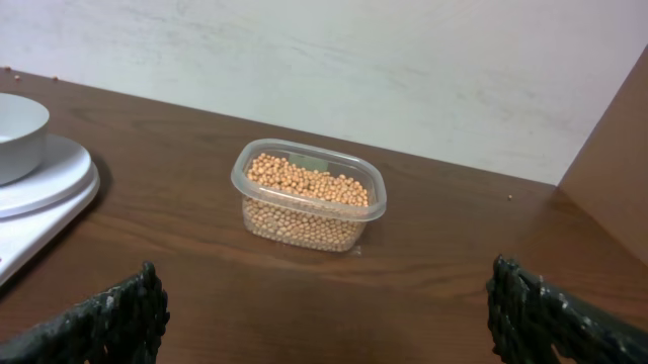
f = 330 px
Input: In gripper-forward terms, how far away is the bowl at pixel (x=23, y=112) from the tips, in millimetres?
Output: Around 224 millimeters forward.
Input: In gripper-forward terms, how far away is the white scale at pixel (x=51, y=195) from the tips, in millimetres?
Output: Around 175 millimeters forward.
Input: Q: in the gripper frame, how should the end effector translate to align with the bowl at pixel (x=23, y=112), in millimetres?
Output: 275 millimeters left and 3 millimeters up to line up with the bowl at pixel (x=23, y=112).
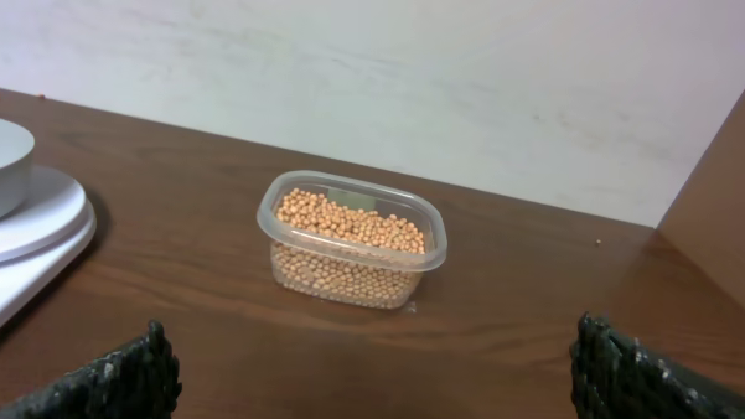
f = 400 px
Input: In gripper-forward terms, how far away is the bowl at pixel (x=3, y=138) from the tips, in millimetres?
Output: Around 233 millimeters forward.
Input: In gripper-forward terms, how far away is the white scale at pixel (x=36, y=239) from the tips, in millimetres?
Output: Around 175 millimeters forward.
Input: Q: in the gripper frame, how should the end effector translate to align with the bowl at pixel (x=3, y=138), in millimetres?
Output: 283 millimeters left and 2 millimeters up to line up with the bowl at pixel (x=3, y=138).
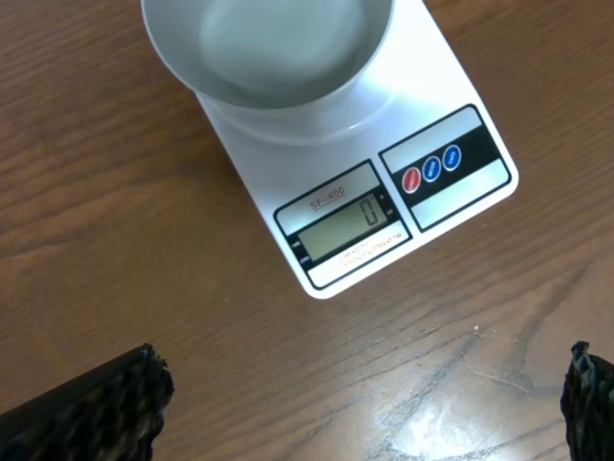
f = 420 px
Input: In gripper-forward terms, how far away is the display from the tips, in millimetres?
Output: Around 159 millimeters forward.
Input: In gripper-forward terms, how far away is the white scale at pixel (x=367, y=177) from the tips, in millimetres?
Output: Around 169 millimeters forward.
